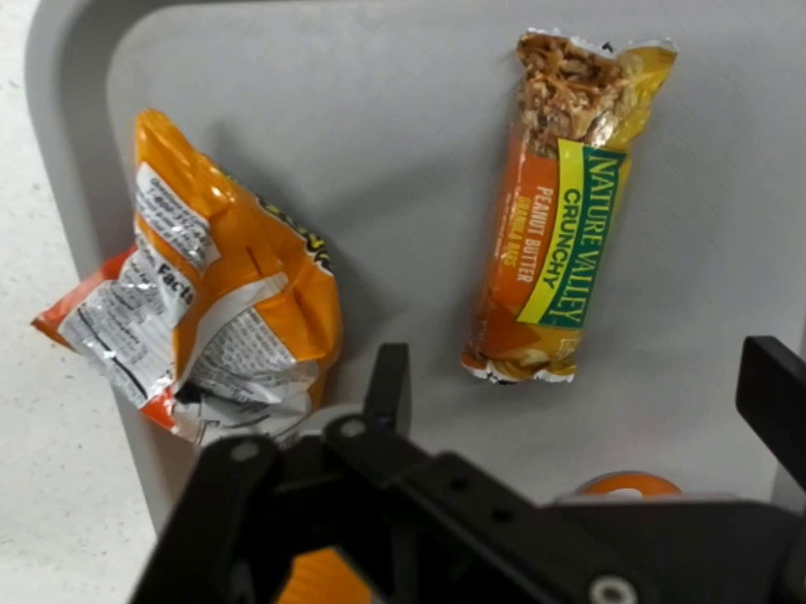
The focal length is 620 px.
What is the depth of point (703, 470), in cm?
27.6
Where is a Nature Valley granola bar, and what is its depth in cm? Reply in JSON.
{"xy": [560, 226], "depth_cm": 20.4}
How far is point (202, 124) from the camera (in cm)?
23.0
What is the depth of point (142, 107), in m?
0.229
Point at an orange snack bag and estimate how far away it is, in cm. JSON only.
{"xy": [269, 286], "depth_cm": 20.7}
